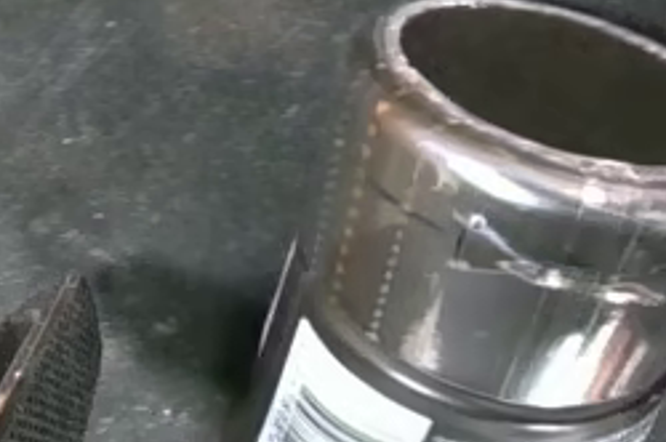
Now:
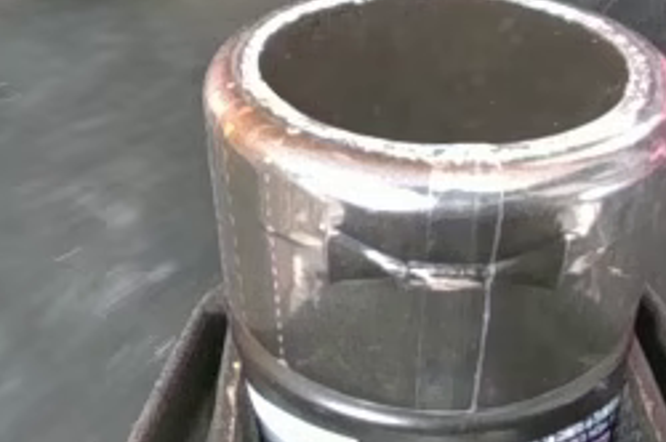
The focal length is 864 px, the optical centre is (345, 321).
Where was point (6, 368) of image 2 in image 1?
out of view
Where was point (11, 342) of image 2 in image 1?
out of view
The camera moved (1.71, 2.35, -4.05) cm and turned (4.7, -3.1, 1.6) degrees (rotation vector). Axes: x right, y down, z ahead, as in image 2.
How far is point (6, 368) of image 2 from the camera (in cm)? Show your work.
Same point in image 1: out of view, so can't triangulate
Depth by eye ≈ 18.9 cm
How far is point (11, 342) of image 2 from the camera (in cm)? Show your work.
Same point in image 1: out of view, so can't triangulate
Depth by eye ≈ 18.6 cm
